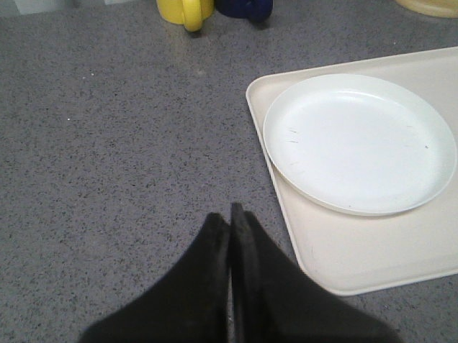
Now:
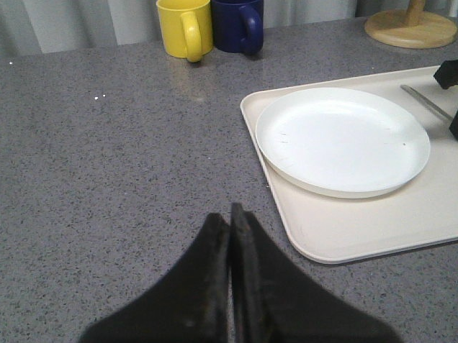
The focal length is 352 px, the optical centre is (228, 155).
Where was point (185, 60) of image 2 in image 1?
[182, 27]
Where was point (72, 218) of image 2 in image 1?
[64, 232]
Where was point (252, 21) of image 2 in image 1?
out of view
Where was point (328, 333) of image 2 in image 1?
on the gripper
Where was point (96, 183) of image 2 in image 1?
[89, 189]
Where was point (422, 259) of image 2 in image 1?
[439, 289]
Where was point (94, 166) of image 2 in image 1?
[86, 167]
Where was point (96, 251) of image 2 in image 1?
[92, 273]
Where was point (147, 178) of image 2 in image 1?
[145, 184]
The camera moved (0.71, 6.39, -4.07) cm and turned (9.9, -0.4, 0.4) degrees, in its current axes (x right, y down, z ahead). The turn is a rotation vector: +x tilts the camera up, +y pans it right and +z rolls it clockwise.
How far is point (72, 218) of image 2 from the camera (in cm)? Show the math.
Match in image 1: (64, 232)
Lens distortion: small
Without the rotation = (64, 232) rotated by (-9.9, 0.4, -0.4) degrees = (59, 300)
Disparity in y = 300 - 218 = 82 px
Pixels from centre = 300 - 155 = 145 px
Depth = (focal length × move down - pixels from centre × move ahead) / disparity = (352 × 6.39 - 145 × (-4.07)) / 82 = (2249.28 - (-590.15)) / 82 = 2839.43 / 82 = 34.6 cm
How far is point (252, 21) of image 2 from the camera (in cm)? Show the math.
Match in image 1: out of view, so can't triangulate
Depth ≈ 53.6 cm
